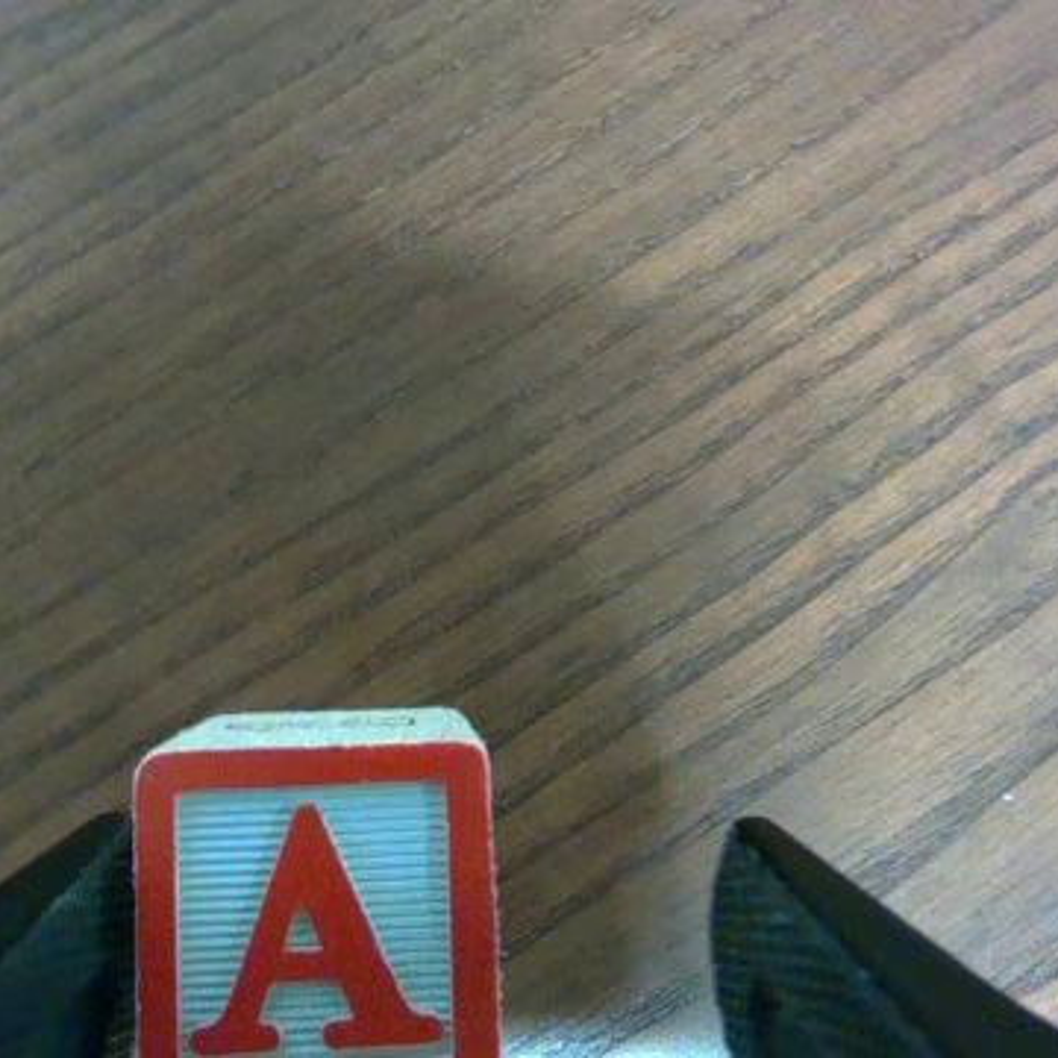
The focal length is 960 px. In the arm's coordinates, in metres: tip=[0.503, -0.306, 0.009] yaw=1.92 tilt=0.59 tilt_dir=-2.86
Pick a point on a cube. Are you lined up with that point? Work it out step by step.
Cube: pixel (315, 850)
Where the gripper would land: (414, 867)
Error right in the image ≈ -0.009 m
Error up in the image ≈ 0.005 m
Image right, in the arm's axes = (cos(yaw), sin(yaw)) = (cos(1.92), sin(1.92)) = (-0.342, 0.940)
Image up, in the arm's axes = (-sin(yaw), cos(yaw)) = (-0.940, -0.342)
Move = error right * image right + error up * image up = -0.009 * (-0.342, 0.940) + 0.005 * (-0.940, -0.342) = (-0.002, -0.010) m
New position = tip + move = (0.503, -0.306) + (-0.002, -0.010) = (0.501, -0.316) m
Distance to move = sqrt((-0.002)^2 + (-0.010)^2) = 0.010 m
Lined up (within 0.02 m)? 0.010 < 0.02, so yes
